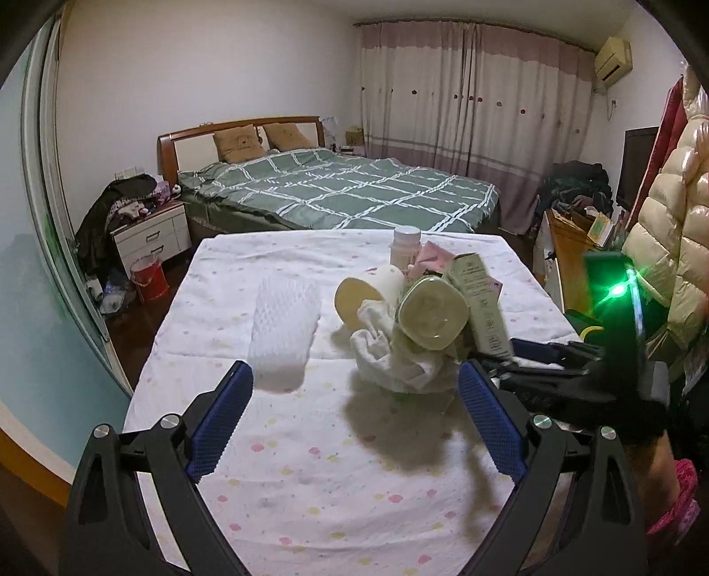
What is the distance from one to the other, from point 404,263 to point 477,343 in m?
0.198

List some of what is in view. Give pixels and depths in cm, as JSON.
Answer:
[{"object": "white cup", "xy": [390, 282], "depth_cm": 32.2}, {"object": "red bucket", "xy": [149, 277], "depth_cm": 139.4}, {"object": "nightstand", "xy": [151, 235], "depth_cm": 147.7}, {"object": "white jar", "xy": [406, 246], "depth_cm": 37.9}, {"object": "pale green carton", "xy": [483, 301], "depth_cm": 22.8}, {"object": "flower-print tablecloth", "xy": [310, 488], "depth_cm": 17.4}]

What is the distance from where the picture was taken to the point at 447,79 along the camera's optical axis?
2286 millimetres

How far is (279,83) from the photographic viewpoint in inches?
85.49

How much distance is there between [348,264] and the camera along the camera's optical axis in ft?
1.494

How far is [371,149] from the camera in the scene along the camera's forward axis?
10.635 feet

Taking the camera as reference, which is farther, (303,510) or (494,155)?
(494,155)

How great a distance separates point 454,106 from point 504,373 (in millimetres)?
3325

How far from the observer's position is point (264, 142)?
229.4 centimetres

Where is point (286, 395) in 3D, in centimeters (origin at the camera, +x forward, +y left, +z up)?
(24.8, 6.4, -10.2)

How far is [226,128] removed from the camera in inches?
76.40

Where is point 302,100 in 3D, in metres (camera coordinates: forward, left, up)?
(2.512, 0.560, 2.181)

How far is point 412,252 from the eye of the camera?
1.250ft

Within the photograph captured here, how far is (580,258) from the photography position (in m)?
1.023

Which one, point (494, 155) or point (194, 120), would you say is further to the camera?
point (494, 155)

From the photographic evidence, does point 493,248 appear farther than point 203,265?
Yes

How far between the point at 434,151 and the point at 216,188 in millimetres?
2482

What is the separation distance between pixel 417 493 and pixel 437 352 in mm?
121
